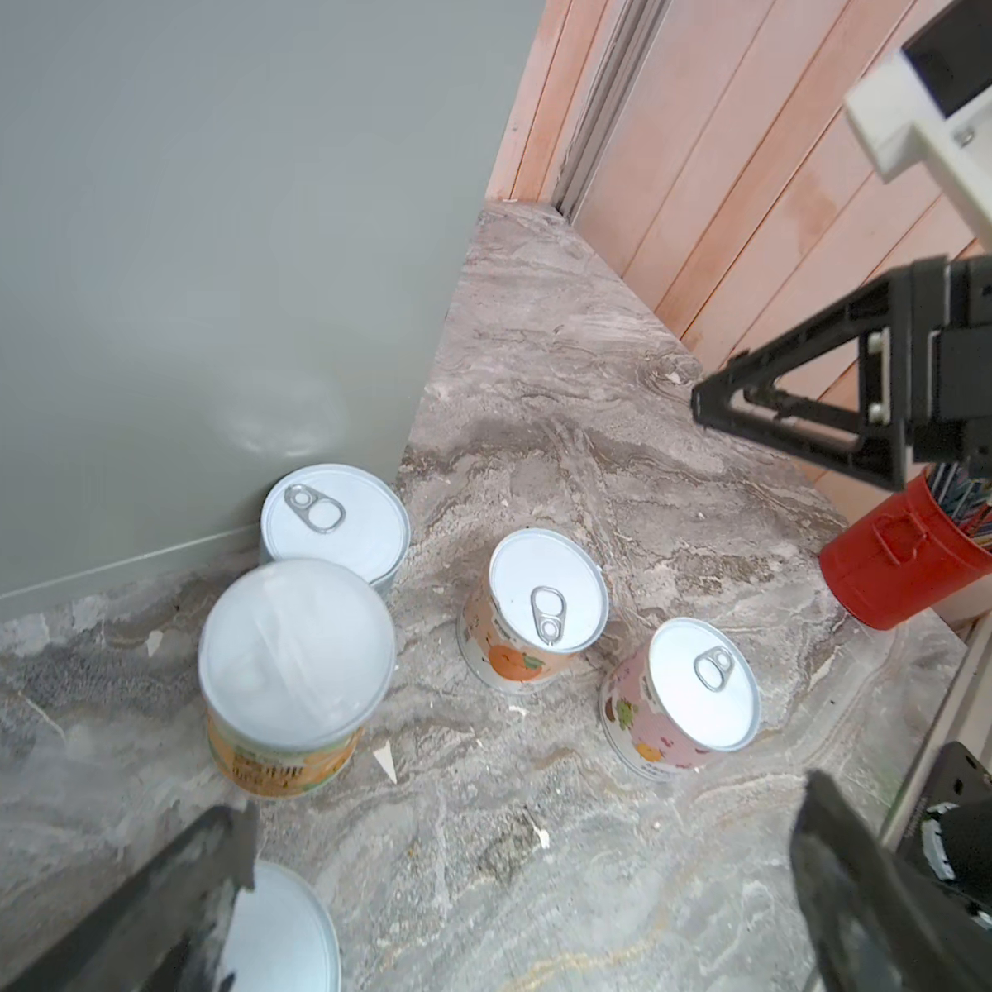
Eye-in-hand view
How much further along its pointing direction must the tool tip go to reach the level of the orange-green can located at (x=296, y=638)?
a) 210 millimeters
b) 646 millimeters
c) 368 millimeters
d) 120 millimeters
d
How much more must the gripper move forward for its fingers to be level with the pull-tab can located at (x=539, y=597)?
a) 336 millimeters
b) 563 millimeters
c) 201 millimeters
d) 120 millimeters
c
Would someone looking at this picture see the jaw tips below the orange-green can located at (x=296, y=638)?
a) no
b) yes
b
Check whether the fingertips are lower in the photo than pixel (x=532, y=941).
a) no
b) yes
a
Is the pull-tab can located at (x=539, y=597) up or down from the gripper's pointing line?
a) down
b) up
a
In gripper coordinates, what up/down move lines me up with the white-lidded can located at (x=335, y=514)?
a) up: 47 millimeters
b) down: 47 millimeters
b
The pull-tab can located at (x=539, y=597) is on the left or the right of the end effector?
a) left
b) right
b
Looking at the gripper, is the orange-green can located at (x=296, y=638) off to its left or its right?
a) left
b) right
a
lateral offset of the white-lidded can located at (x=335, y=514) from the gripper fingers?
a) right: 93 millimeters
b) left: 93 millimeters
b
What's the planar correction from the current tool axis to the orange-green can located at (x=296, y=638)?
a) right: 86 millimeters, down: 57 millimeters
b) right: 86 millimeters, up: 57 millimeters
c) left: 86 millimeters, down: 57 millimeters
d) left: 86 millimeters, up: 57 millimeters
c
